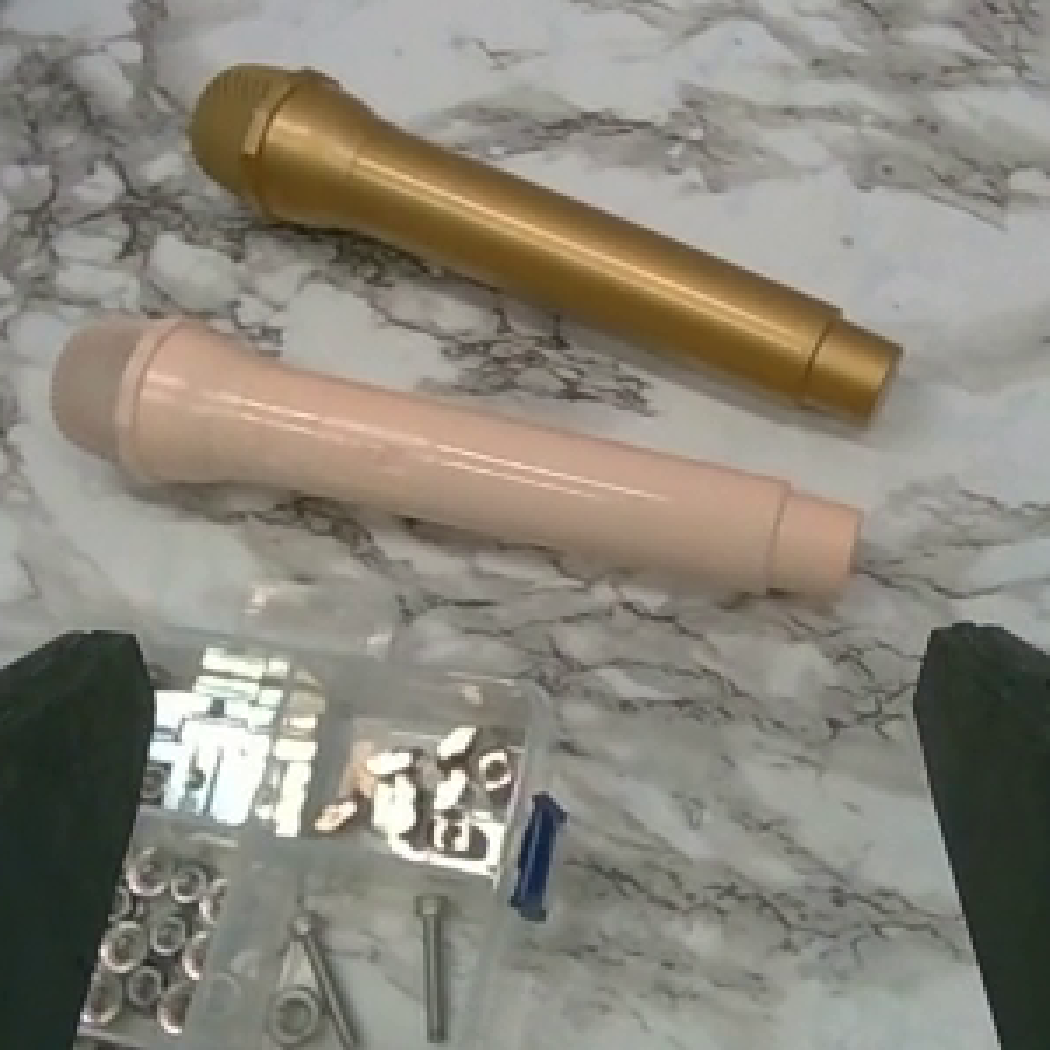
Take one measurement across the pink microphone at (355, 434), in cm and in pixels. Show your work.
True size ≈ 23.0 cm
Edges: (54, 379), (859, 527)
Size in the image = √((859 - 54)² + (527 - 379)²) = 818 px
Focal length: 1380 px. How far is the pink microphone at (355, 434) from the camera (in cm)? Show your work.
Distance from the camera = focal length · true size / size in the image = 1380 · 23.0 / 818 = 38.8 cm
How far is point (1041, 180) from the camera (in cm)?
42.0
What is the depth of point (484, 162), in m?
0.422
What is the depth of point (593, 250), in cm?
39.7
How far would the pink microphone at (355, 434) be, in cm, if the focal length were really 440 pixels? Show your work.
Distance from the camera = focal length · true size / size in the image = 440 · 23.0 / 818 = 12.4 cm
